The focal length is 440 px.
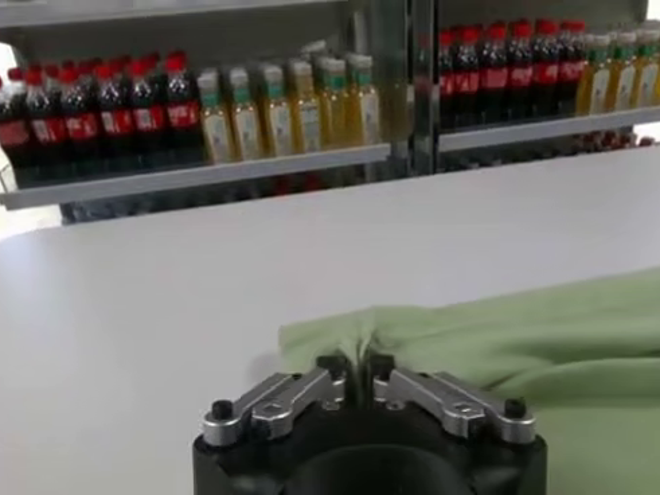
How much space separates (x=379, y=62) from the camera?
1069mm

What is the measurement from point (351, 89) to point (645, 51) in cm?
79.0

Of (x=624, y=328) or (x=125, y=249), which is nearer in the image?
(x=624, y=328)

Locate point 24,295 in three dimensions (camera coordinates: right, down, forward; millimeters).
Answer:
(-255, 40, 365)

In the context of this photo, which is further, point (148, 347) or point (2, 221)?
point (2, 221)

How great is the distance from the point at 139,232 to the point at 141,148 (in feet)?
2.02

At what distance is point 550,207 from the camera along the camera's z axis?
0.45 metres

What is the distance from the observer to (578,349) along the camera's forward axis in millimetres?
247

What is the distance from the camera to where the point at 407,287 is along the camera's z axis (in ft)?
1.11

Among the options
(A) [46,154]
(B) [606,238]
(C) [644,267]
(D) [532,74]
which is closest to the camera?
(C) [644,267]

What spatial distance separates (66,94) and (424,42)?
75.7cm

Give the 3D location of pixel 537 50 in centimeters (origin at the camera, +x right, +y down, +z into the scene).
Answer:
(51.5, -48.9, 110.8)

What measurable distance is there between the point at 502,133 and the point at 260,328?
1.02 meters

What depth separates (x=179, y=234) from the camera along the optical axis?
0.46 meters

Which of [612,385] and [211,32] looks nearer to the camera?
[612,385]

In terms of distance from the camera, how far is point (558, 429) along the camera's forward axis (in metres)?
0.22

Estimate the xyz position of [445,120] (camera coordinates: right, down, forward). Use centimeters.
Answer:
(29.1, -31.9, 112.4)

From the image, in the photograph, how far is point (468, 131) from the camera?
3.666 feet

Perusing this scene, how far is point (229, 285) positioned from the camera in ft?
1.17

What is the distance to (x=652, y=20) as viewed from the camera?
1.42 m

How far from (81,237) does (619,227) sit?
53.2cm

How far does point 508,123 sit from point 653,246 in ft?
2.88

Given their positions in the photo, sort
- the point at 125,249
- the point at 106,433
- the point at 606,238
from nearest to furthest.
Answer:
the point at 106,433 < the point at 606,238 < the point at 125,249
